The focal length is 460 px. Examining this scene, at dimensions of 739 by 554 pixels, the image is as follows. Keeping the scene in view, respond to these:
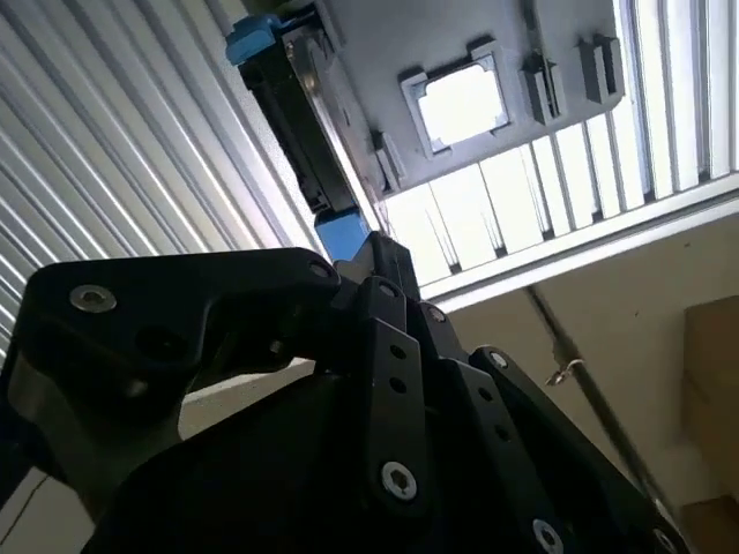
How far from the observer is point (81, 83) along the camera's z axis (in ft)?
0.99

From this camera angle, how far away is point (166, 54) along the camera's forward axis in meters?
0.29

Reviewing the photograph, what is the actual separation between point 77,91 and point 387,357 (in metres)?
0.33

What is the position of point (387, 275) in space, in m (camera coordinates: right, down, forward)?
(0.006, 0.000, 0.137)

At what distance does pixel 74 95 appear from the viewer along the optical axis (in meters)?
0.31

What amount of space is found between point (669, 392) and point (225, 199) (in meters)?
1.34

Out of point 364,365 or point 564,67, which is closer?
point 364,365

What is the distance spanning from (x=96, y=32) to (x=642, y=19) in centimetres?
34.5

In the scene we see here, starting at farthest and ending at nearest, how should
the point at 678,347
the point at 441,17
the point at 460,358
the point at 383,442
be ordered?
the point at 678,347, the point at 441,17, the point at 460,358, the point at 383,442

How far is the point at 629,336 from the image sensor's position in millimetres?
1124

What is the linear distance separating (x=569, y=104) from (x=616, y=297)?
90.1 cm

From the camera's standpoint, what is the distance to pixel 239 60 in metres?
0.15

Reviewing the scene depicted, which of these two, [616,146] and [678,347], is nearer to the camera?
[616,146]

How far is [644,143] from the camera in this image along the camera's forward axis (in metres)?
0.33

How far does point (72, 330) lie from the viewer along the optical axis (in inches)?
2.55

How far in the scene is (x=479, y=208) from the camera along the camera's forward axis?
1.160 ft

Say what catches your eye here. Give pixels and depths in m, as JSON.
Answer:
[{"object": "disk", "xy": [303, 128], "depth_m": 0.171}]

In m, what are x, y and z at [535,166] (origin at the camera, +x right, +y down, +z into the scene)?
(0.123, -0.081, 0.336)
